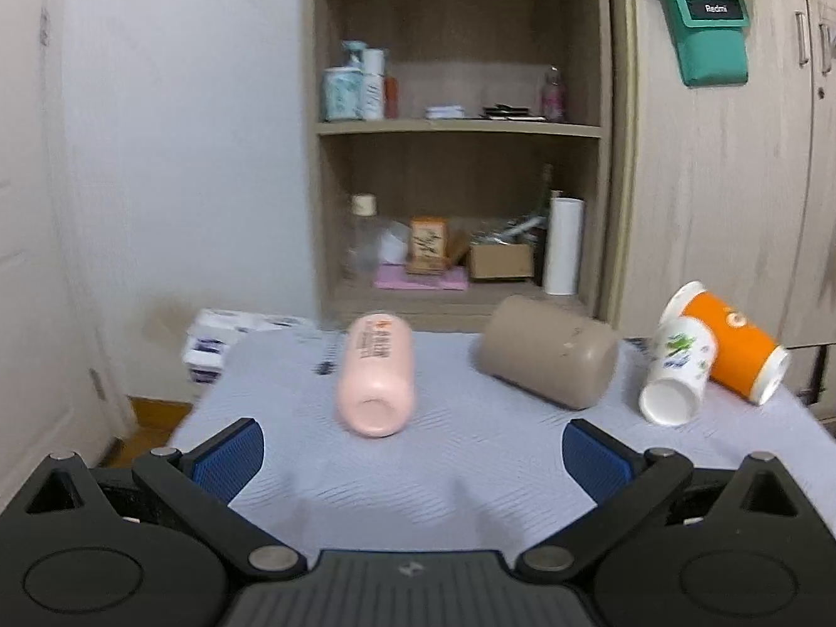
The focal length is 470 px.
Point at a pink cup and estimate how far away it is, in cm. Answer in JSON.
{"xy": [375, 373], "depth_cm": 33.4}
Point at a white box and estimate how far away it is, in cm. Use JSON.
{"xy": [214, 341], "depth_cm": 94.4}
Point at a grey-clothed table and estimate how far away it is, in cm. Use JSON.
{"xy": [453, 491], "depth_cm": 29.5}
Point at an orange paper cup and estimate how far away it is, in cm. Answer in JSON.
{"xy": [738, 348], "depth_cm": 36.3}
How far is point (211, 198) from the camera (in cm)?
111.2
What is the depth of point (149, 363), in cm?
131.5
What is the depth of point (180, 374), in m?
1.326
